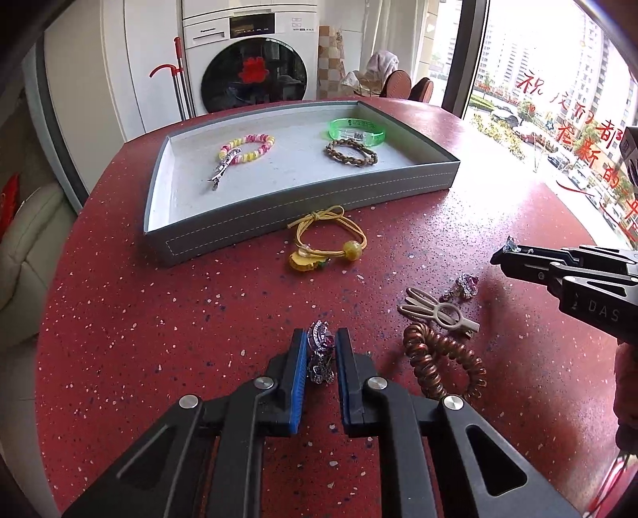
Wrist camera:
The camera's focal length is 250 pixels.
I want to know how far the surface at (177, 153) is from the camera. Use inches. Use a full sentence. The z-distance from the camera to the surface at (177, 153) is 10.2 inches.
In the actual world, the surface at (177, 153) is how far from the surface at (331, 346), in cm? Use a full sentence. The surface at (177, 153) and the surface at (331, 346) are 31.3 centimeters apart.
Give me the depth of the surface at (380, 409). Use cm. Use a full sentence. The z-distance from the camera to the surface at (380, 409) is 6.7 centimeters.
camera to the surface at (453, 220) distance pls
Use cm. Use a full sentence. The distance between the lens and the surface at (453, 220) is 20.5 centimeters.
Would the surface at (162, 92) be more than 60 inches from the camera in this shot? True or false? False.
